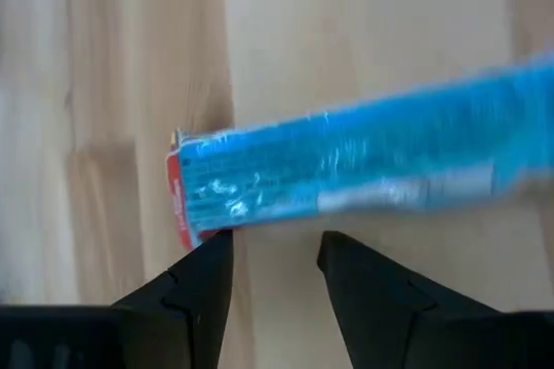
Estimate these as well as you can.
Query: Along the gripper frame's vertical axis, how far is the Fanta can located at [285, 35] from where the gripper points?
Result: I can't find the Fanta can in this picture.
